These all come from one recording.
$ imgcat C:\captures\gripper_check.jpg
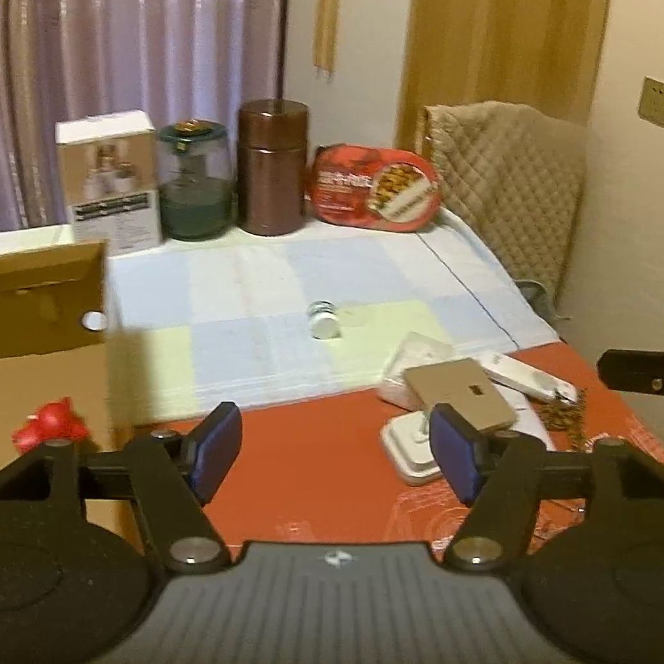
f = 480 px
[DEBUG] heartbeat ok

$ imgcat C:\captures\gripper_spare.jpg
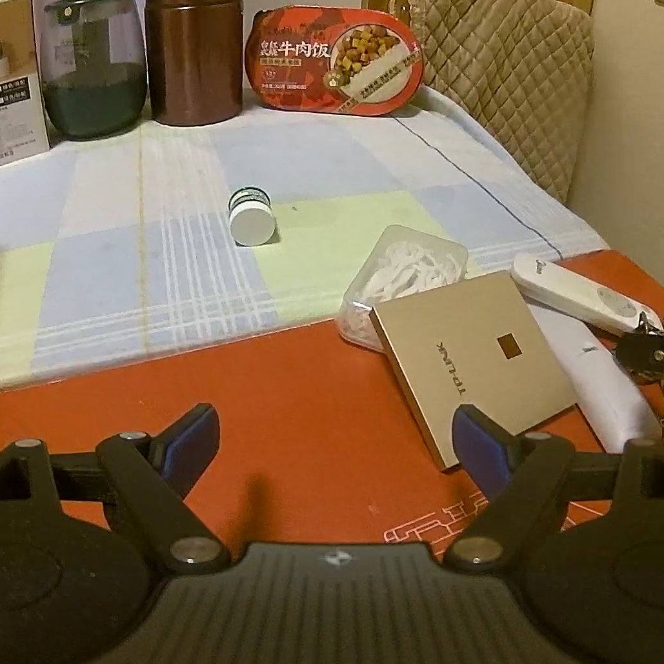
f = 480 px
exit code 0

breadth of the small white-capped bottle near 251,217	3.1 cm
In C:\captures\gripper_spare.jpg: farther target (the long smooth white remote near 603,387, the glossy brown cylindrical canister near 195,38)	the glossy brown cylindrical canister
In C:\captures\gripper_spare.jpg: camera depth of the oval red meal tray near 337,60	51.9 cm
